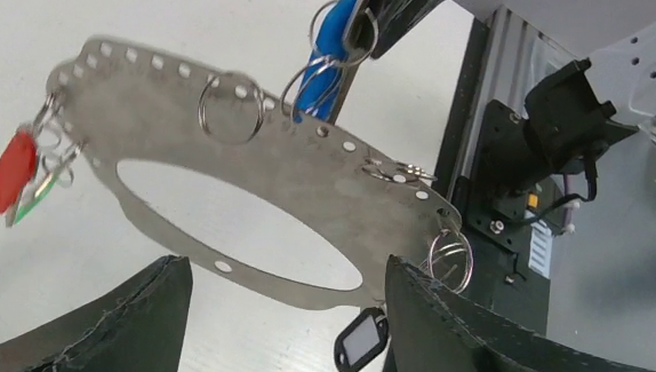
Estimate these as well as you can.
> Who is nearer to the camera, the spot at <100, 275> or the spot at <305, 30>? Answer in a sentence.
It's the spot at <100, 275>.
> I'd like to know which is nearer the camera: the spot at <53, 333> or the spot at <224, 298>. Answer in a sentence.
The spot at <53, 333> is closest.
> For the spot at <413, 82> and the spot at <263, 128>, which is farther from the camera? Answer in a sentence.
The spot at <413, 82> is further.
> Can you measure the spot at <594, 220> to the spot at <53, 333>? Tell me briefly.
Somewhere around 644 millimetres.
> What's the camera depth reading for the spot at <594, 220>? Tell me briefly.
Maybe 613 millimetres.
